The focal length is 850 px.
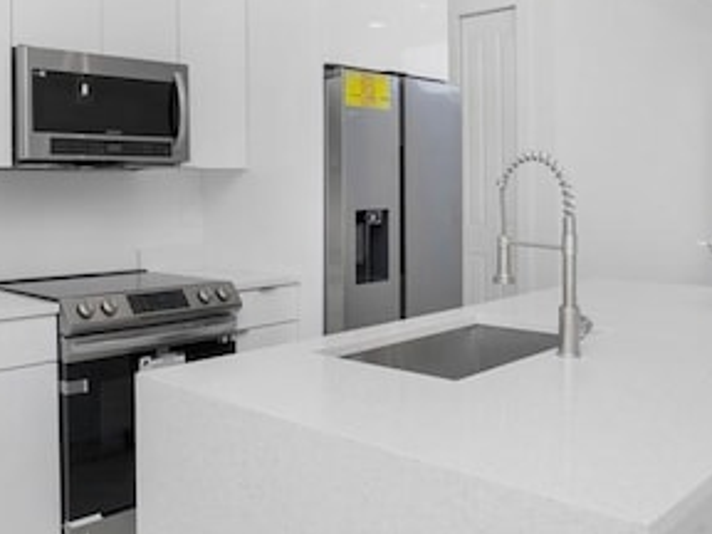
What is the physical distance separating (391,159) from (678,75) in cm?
424

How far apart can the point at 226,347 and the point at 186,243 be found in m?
0.88

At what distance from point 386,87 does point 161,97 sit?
1.05m

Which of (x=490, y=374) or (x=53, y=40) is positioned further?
(x=53, y=40)

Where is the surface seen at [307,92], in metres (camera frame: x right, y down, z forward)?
(-0.20, -0.72, 3.47)

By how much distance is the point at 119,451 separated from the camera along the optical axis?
2.86 meters

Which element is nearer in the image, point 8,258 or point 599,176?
point 8,258

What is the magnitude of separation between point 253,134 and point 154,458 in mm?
2140

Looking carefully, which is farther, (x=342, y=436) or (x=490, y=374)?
(x=490, y=374)

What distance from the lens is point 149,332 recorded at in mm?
2876

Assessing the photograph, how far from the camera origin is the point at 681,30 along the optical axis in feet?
23.3

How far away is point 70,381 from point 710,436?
187cm

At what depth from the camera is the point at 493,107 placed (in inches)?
212

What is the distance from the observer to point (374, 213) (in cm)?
369

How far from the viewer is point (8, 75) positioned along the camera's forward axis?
2729mm

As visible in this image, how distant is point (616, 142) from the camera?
6013 mm

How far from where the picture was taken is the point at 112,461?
2833 mm

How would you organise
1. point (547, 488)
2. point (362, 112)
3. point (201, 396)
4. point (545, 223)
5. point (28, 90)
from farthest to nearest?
1. point (545, 223)
2. point (362, 112)
3. point (28, 90)
4. point (201, 396)
5. point (547, 488)

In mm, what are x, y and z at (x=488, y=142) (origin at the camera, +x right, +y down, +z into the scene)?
(804, -788, 5431)

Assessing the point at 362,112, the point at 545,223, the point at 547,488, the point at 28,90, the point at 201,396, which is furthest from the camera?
the point at 545,223

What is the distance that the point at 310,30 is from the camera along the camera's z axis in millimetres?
3446

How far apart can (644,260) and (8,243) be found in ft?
15.2

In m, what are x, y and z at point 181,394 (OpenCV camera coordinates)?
(-0.35, 0.25, 1.69)
